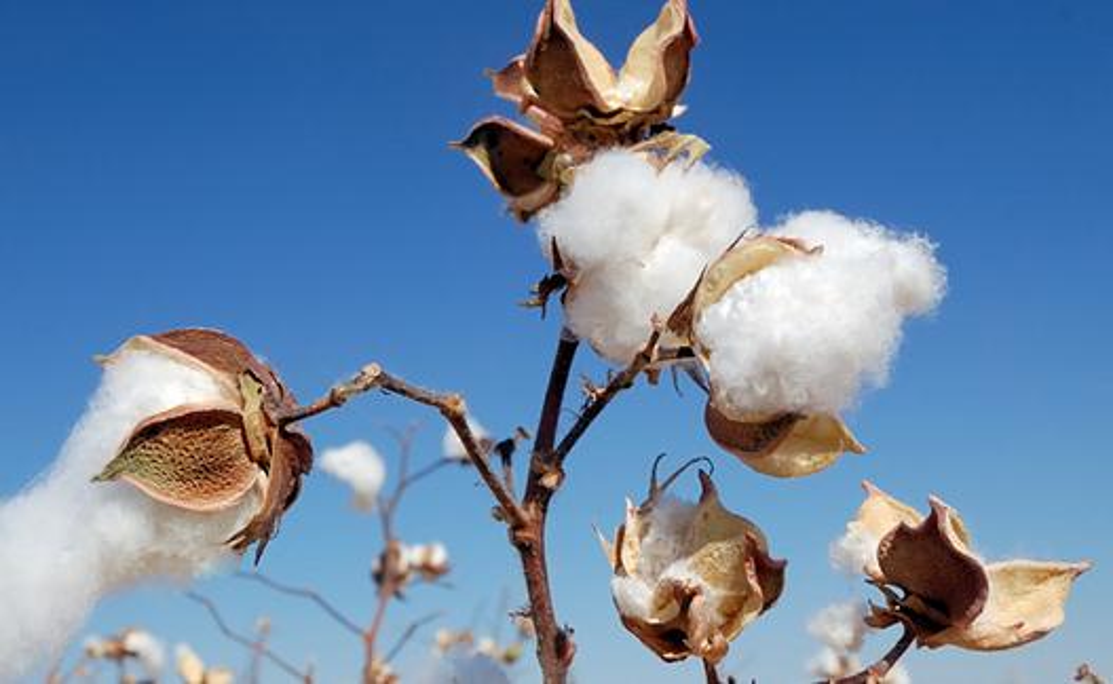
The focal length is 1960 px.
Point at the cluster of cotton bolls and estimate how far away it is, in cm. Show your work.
Pixel: (763, 313)
Endpoints: (539, 220), (898, 334)
Apparent size = √((898 - 539)² + (334 - 220)²) = 377 px
Actual size ≈ 10.5 cm
Distance from the camera = focal length · actual size / apparent size = 1960 · 10.5 / 377 = 54.6 cm
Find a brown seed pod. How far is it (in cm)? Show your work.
Pixel: (218, 435)
Endpoints: (161, 334), (269, 539)
Apparent size = √((269 - 161)² + (539 - 334)²) = 232 px
Actual size ≈ 6.2 cm
Distance from the camera = focal length · actual size / apparent size = 1960 · 6.2 / 232 = 52.4 cm
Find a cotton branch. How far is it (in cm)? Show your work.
Pixel: (429, 400)
Endpoints: (341, 383), (524, 516)
Apparent size = √((524 - 341)² + (516 - 383)²) = 226 px
Actual size ≈ 6.2 cm
Distance from the camera = focal length · actual size / apparent size = 1960 · 6.2 / 226 = 53.8 cm
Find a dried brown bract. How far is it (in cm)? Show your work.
Pixel: (955, 579)
Endpoints: (847, 533), (1061, 623)
Apparent size = √((1061 - 847)² + (623 - 533)²) = 232 px
Actual size ≈ 6.5 cm
Distance from the camera = focal length · actual size / apparent size = 1960 · 6.5 / 232 = 54.9 cm
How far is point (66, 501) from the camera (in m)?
0.51
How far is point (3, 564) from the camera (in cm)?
50.0
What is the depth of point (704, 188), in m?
0.58
